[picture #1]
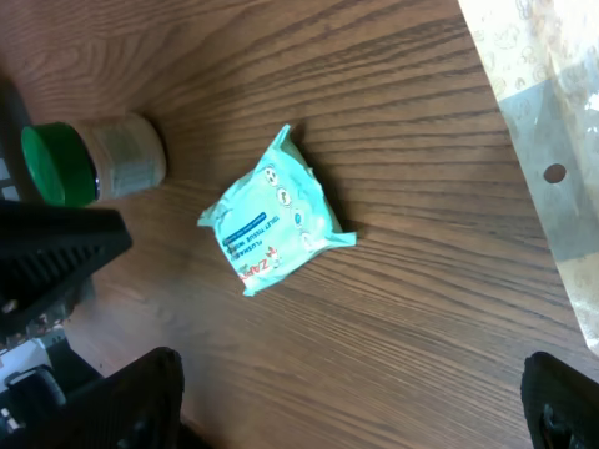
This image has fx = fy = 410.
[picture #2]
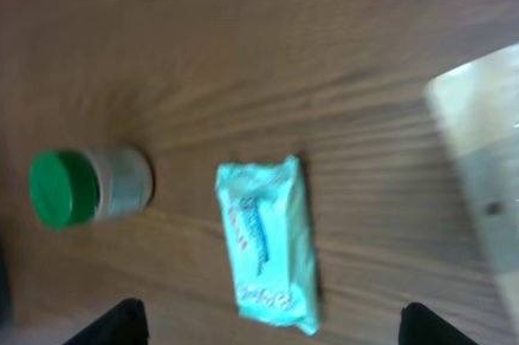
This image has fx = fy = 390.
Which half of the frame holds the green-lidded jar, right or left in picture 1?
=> left
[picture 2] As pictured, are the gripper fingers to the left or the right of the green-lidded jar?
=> right
